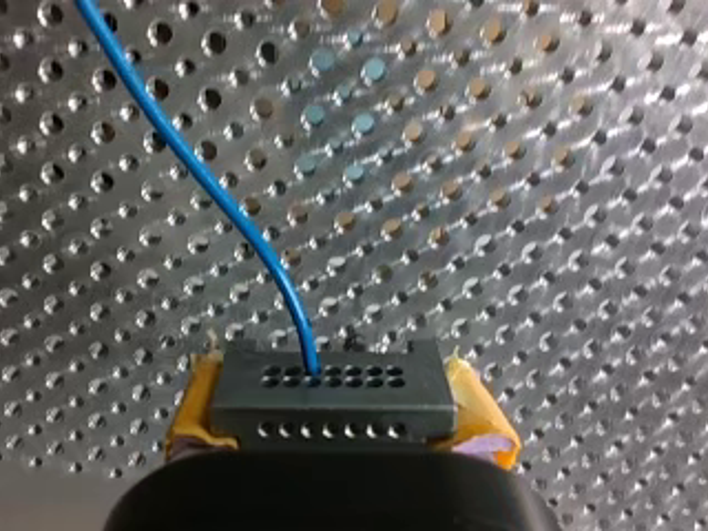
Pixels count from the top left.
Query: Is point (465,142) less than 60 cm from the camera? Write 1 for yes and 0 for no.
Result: 1
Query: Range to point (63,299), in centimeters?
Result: 29.1
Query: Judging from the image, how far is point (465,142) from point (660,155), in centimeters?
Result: 7.6
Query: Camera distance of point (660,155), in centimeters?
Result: 27.0
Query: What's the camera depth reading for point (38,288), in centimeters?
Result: 28.8
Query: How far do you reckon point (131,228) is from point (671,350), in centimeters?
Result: 24.5
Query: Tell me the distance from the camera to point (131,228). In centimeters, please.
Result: 27.8
